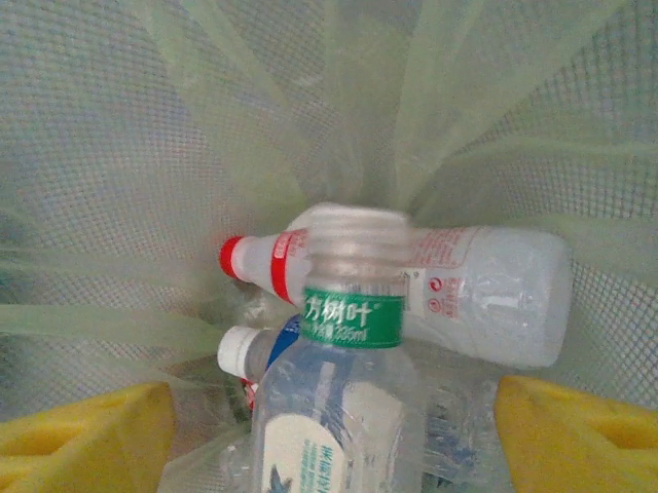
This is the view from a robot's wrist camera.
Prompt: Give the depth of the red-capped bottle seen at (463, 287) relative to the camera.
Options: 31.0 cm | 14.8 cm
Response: 14.8 cm

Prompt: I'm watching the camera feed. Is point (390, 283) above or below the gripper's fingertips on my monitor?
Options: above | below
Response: above

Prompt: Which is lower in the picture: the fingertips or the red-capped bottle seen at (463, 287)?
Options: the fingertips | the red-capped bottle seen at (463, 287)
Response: the fingertips

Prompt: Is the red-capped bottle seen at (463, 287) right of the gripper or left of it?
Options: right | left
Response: right

